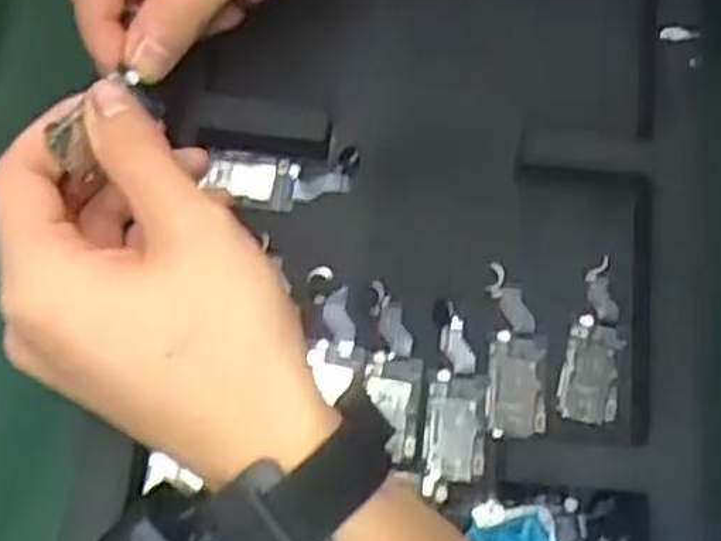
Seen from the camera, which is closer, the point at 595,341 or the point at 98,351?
the point at 98,351

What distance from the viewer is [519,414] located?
36.2 cm

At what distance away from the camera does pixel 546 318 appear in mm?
364

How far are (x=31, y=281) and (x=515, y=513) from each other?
19.1 cm

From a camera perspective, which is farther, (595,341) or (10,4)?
(10,4)

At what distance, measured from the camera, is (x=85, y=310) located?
268 mm

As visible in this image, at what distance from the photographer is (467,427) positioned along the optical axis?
0.36m

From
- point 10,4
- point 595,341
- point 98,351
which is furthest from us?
point 10,4

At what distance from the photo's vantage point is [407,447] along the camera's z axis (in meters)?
0.36

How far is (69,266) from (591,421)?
20.2 centimetres

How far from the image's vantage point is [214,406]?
270mm

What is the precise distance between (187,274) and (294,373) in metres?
0.04

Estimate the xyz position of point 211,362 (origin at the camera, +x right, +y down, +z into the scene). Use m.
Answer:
(-0.041, 0.025, 0.268)

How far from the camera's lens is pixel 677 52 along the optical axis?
37.1cm

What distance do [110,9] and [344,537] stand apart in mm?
182

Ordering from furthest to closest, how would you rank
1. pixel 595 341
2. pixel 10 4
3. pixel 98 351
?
pixel 10 4 > pixel 595 341 > pixel 98 351

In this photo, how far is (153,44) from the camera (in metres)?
0.31

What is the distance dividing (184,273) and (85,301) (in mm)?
28

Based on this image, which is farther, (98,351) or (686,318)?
(686,318)

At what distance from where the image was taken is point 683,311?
385 mm

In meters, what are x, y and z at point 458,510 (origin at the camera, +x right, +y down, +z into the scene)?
(0.036, 0.086, 0.353)

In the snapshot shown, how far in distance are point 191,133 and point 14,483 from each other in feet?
0.49

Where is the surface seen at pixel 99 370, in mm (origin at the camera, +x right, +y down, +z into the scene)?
(-74, 28, 273)
